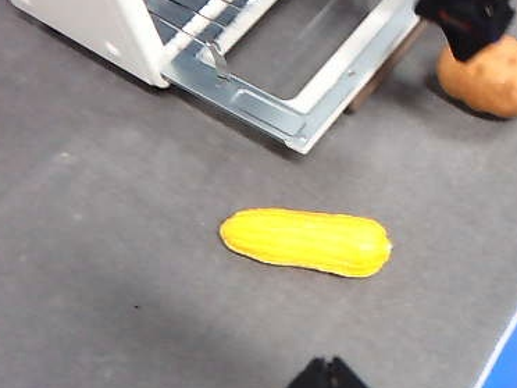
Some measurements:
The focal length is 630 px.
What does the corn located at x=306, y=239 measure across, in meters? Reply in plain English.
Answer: Edge to edge, the corn located at x=306, y=239 spans 0.042 m.
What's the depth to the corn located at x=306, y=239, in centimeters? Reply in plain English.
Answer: The corn located at x=306, y=239 appears at a camera distance of 47.0 cm.
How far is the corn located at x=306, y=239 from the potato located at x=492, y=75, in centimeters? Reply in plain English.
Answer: The direct distance between the corn located at x=306, y=239 and the potato located at x=492, y=75 works out to 20.5 cm.
